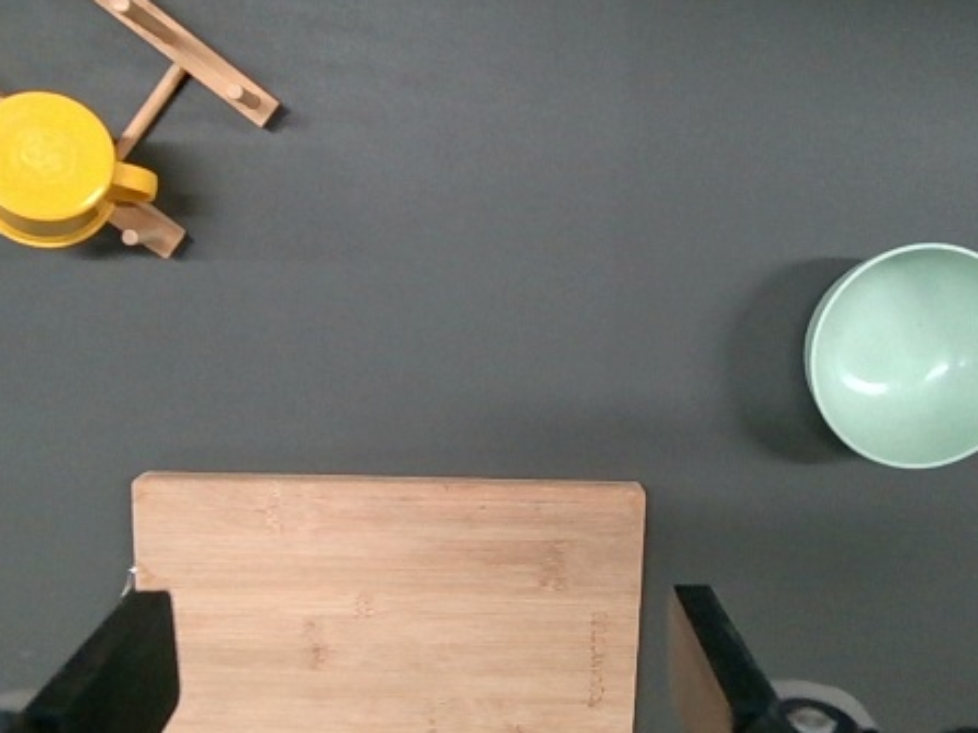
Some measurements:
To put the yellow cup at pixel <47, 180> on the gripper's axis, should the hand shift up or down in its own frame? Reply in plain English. In the gripper's frame, the vertical direction toward the yellow cup at pixel <47, 180> is up.
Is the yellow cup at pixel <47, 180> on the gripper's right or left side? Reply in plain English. Left, judging by the image.
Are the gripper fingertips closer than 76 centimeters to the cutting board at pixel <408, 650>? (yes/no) Yes.
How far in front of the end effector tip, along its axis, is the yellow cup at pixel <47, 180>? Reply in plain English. The yellow cup at pixel <47, 180> is 27.4 centimeters ahead.
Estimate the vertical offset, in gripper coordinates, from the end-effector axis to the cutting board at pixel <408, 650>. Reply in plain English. For the arm to point straight at the cutting board at pixel <408, 650>, its up/down shift in gripper coordinates is 19.0 centimeters down.
